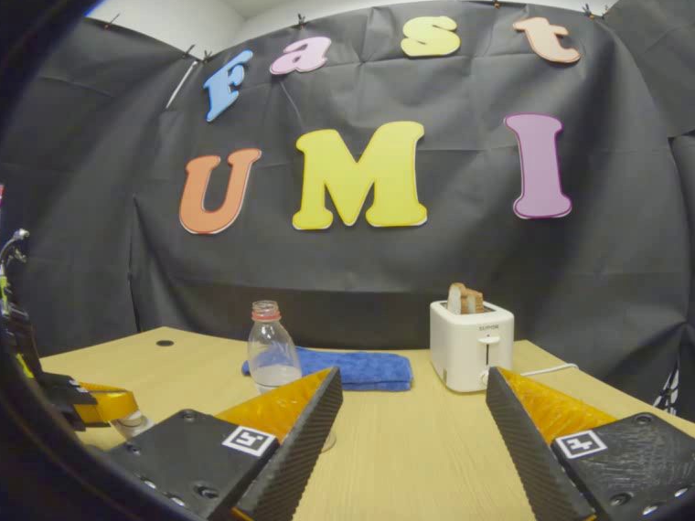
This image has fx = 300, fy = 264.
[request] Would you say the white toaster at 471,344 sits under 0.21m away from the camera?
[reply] no
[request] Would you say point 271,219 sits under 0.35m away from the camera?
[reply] no
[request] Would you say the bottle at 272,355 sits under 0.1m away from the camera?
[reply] no
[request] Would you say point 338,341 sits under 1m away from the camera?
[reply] yes
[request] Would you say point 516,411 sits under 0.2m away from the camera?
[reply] yes
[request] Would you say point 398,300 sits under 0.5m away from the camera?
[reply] no
